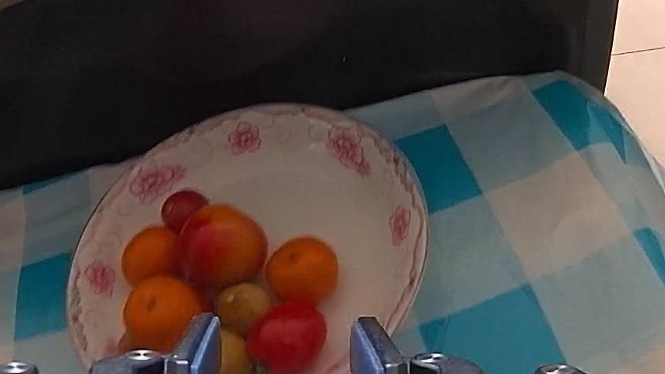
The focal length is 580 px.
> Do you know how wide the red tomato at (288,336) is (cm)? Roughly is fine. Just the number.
3
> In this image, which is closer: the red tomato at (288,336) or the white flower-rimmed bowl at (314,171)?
red tomato
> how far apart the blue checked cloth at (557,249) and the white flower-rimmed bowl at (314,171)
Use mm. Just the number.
133
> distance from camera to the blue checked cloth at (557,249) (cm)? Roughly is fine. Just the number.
25
